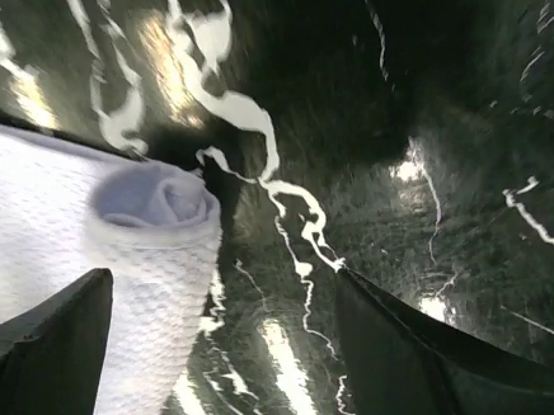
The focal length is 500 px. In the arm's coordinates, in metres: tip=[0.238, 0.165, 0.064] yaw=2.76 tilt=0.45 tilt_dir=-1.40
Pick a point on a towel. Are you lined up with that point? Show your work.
Towel: at (28, 211)
Where the gripper would land: (255, 204)
Gap right in the image ≈ -0.098 m
Gap up in the image ≈ -0.011 m
Image right, in the arm's axes = (cos(yaw), sin(yaw)) = (cos(2.76), sin(2.76)) = (-0.928, 0.372)
Image up, in the arm's axes = (-sin(yaw), cos(yaw)) = (-0.372, -0.928)
Move = gap right · image right + gap up · image up = -0.098 · (-0.928, 0.372) + (-0.011) · (-0.372, -0.928) = (0.095, -0.026) m
Goal = tip + move = (0.238, 0.165) + (0.095, -0.026) = (0.333, 0.139) m
Length of the move = √(0.095² + (-0.026)²) = 0.098 m
Lined up (within 0.02 m)? 0.098 ≥ 0.02, so no
